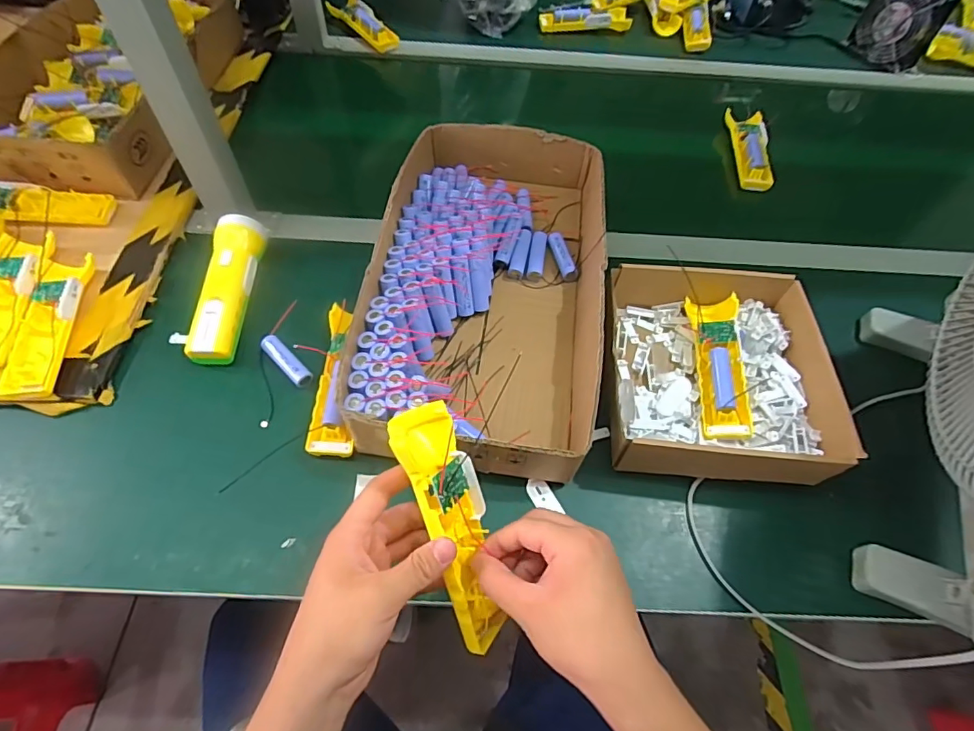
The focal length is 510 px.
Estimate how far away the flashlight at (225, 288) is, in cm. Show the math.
Edges: (246, 215), (203, 364)
Real size ≈ 16.8 cm
Apparent size = √((246 − 203)² + (364 − 215)²) = 155 px
Depth = focal length × real size / apparent size = 510 × 16.8 / 155 = 55.3 cm
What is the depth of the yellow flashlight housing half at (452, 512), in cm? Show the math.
Edges: (407, 409), (496, 638)
Real size ≈ 16.3 cm
Apparent size = √((496 − 407)² + (638 − 409)²) = 246 px
Depth = focal length × real size / apparent size = 510 × 16.3 / 246 = 33.8 cm
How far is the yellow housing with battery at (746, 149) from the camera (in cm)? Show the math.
Edges: (730, 107), (749, 191)
Real size ≈ 12.5 cm
Apparent size = √((749 − 730)² + (191 − 107)²) = 86 px
Depth = focal length × real size / apparent size = 510 × 12.5 / 86 = 74.1 cm
